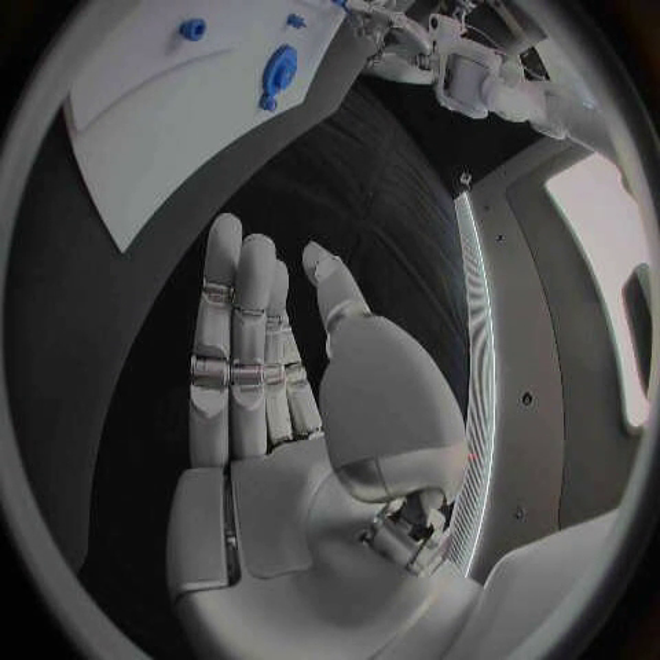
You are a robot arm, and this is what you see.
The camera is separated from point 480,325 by 1.22 m.
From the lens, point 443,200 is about 1.70 m away.
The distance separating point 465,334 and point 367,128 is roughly 1.61 m.
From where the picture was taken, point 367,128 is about 1.22 m away.
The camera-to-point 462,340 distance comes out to 1.16 m.
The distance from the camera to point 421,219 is 1.23 m.
